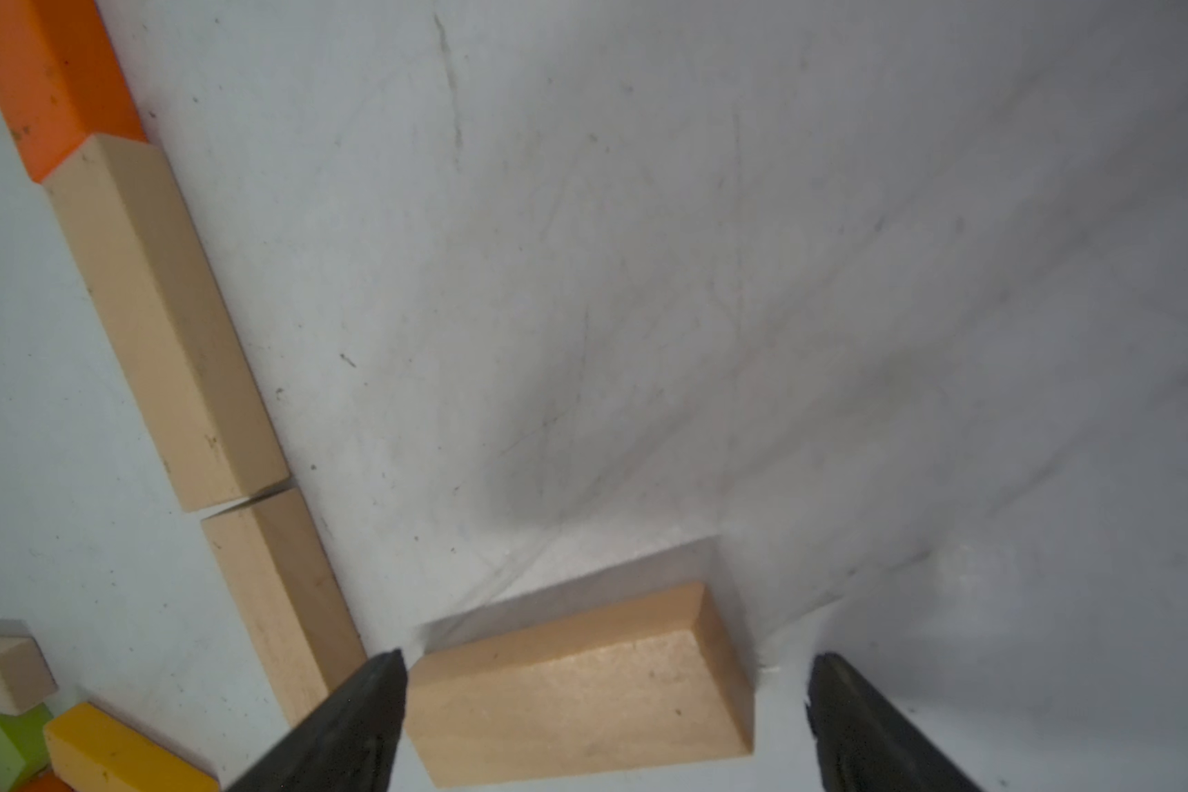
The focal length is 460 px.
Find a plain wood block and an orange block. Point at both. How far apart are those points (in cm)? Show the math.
Plain wood block: at (115, 197), depth ~ 11.0 cm
Orange block: at (69, 90), depth ~ 10.8 cm
Difference across the image ~ 2.4 cm
Depth difference = 11.0 - 10.8 = 0.2 cm
Straight-line distance = sqrt(difference across the image**2 + depth difference**2) = sqrt(2.4**2 + 0.2**2) = 2.4 cm
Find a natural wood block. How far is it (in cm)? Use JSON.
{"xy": [612, 688], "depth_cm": 9.8}
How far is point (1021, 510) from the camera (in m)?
0.079
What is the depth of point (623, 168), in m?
0.086
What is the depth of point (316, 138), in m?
0.105
